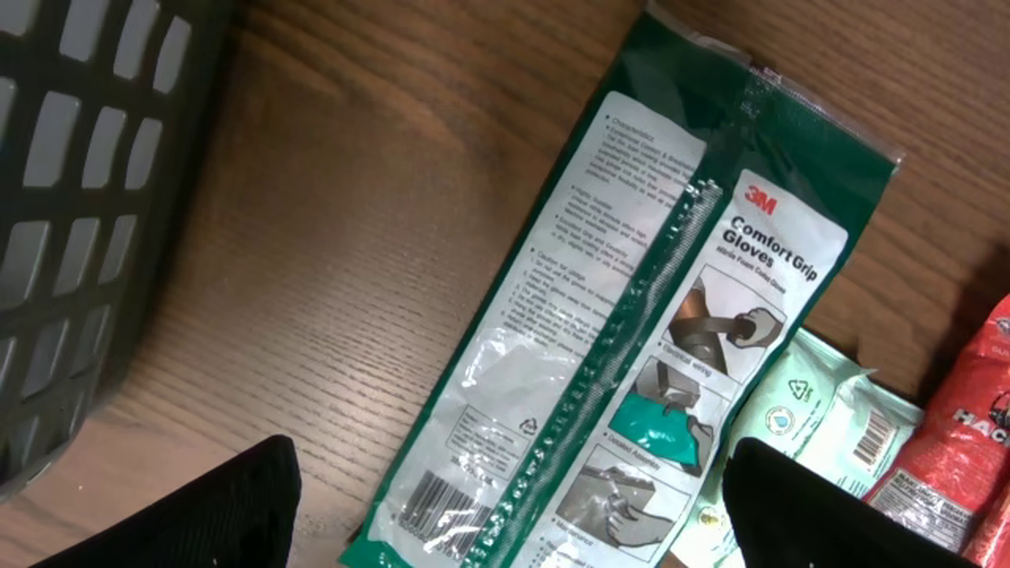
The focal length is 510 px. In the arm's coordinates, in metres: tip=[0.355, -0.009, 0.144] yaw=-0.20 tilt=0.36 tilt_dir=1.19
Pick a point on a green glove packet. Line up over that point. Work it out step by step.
Green glove packet: at (632, 347)
Going straight down, the gripper lands at: (486, 327)
Gap right in the image ≈ 0.065 m
Gap up in the image ≈ -0.008 m
Image right, in the arm's axes = (cos(yaw), sin(yaw)) = (cos(-0.20), sin(-0.20)) = (0.980, -0.199)
Image up, in the arm's axes = (-sin(yaw), cos(yaw)) = (0.199, 0.980)
Move = gap right × image right + gap up × image up = 0.065 × (0.980, -0.199) + (-0.008) × (0.199, 0.980) = (0.062, -0.021) m
Target = tip + move = (0.355, -0.009) + (0.062, -0.021) = (0.417, -0.030) m
Length of the move = √(0.062² + (-0.021)²) = 0.065 m
Lined up before moving (within 0.02 m)? 0.065 ≥ 0.02, so no
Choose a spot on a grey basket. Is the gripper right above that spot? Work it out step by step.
Grey basket: at (79, 204)
Going straight down, the gripper lands at: (486, 327)
Gap right in the image ≈ -0.134 m
Gap up in the image ≈ 0.051 m
Image right, in the arm's axes = (cos(yaw), sin(yaw)) = (cos(-0.20), sin(-0.20)) = (0.980, -0.199)
Image up, in the arm's axes = (-sin(yaw), cos(yaw)) = (0.199, 0.980)
Move = gap right × image right + gap up × image up = -0.134 × (0.980, -0.199) + 0.051 × (0.199, 0.980) = (-0.121, 0.077) m
Target = tip + move = (0.355, -0.009) + (-0.121, 0.077) = (0.234, 0.068) m
Length of the move = √((-0.121)² + 0.077²) = 0.143 m
Lined up (within 0.02 m)? 0.143 ≥ 0.02, so no
